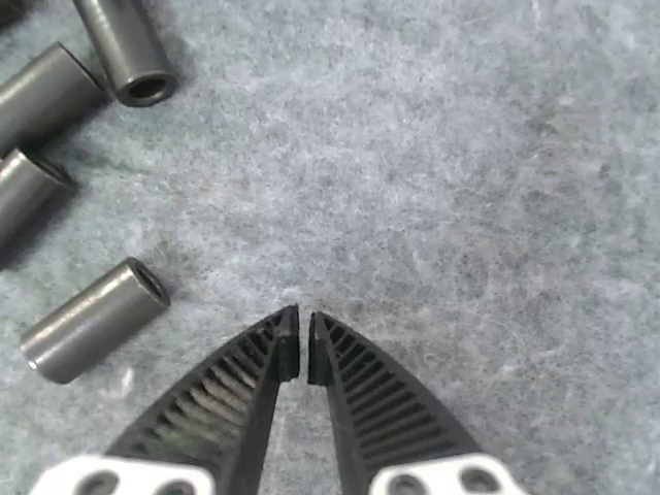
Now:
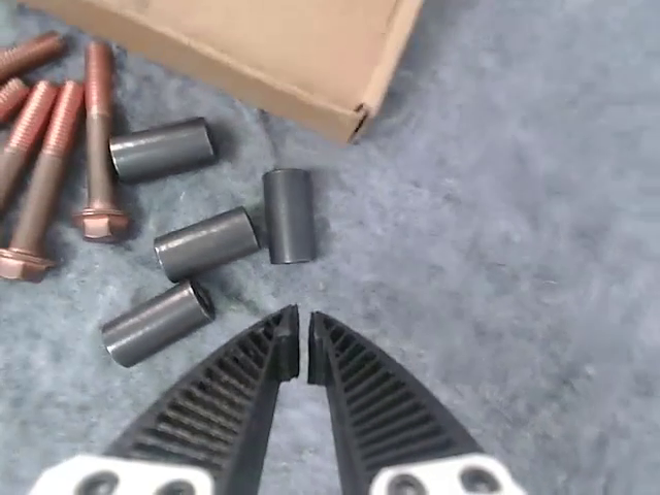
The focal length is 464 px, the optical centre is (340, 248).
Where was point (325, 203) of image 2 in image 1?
[169, 17]
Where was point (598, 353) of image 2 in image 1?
[570, 78]
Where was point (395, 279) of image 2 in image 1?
[290, 79]
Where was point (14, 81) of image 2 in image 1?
out of view
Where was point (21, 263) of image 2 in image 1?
out of view
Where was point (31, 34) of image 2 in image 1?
out of view
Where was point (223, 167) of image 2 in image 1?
[36, 24]
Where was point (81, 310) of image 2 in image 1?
out of view
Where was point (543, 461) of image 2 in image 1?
[550, 227]
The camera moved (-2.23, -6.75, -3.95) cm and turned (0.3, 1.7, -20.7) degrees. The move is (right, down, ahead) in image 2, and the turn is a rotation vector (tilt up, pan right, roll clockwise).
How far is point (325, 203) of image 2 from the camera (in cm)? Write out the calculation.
Same point in image 1: (169, 17)
Lens distortion: small
With the camera's turn undone = (169, 17) rotated by (-0.3, -1.7, 20.7) degrees = (247, -30)
Parallax in y = -30 - 203 = -233 px
Pixels from centre = -30 - 248 = -278 px
Depth = (focal length * move down - pixels from centre * move ahead) / parallax = (464 * (-6.75) - (-278) * (-3.95)) / (-233) = (-3132 - 1098.1) / (-233) = -4230.1 / (-233) = 18.2 cm
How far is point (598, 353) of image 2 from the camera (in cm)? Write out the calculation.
Same point in image 1: (570, 78)
Lens distortion: small
With the camera's turn undone = (570, 78) rotated by (-0.3, -1.7, 20.7) degrees = (597, 172)
Parallax in y = 172 - 353 = -181 px
Pixels from centre = 172 - 248 = -76 px
Depth = (focal length * move down - pixels from centre * move ahead) / parallax = (464 * (-6.75) - (-76) * (-3.95)) / (-181) = (-3132 - 300.2) / (-181) = -3432.2 / (-181) = 19.0 cm
